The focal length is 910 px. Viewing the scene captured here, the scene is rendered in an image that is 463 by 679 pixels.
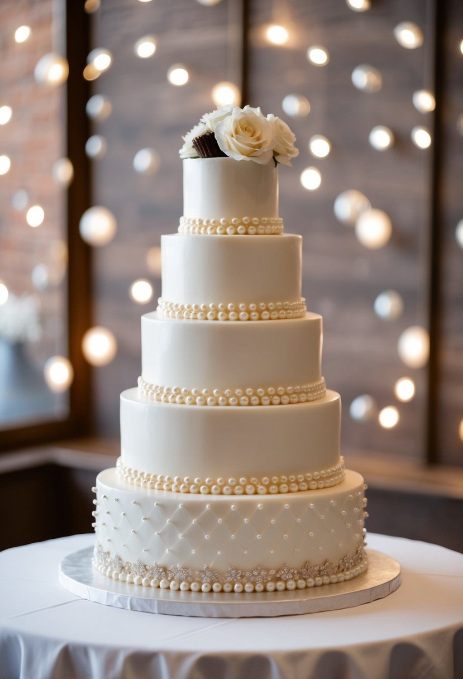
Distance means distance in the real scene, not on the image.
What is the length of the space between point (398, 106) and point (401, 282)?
72 cm

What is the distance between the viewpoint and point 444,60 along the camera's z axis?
11.9ft

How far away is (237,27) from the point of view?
410 centimetres

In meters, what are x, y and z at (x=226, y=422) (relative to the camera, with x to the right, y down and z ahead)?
(-0.01, 0.20, 2.19)

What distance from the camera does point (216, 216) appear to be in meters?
2.33

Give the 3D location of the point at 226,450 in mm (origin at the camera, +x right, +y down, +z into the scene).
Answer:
(-12, 268, 2195)

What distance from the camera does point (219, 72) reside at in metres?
4.18

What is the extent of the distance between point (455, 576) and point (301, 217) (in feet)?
6.62

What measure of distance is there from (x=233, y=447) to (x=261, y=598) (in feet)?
1.17

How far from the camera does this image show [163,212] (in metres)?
4.42

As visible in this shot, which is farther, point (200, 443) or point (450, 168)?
point (450, 168)

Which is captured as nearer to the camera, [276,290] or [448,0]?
[276,290]

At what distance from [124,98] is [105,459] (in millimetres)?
1769

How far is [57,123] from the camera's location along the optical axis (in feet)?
14.9

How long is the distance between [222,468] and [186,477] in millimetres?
91

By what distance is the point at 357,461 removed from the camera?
12.7ft

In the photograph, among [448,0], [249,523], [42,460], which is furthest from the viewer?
[42,460]

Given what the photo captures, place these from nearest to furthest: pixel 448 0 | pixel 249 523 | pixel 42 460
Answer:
1. pixel 249 523
2. pixel 448 0
3. pixel 42 460

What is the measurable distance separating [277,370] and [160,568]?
0.56m

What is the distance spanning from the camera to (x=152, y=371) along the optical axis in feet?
7.71

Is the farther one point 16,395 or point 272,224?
point 16,395

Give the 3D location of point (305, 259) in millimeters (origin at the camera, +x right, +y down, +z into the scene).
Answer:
(328, -354, 4008)

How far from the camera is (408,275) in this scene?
3764 mm
